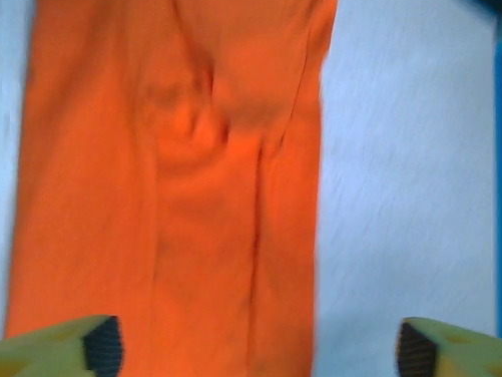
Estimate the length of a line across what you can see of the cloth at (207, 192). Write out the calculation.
True size ≈ 25.5 cm
Edge pixels: (19, 181), (316, 199)
Size in the image = √((316 - 19)² + (199 - 181)²) = 298 px
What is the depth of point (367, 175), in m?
0.448
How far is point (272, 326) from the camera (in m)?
0.351
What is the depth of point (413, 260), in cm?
49.4
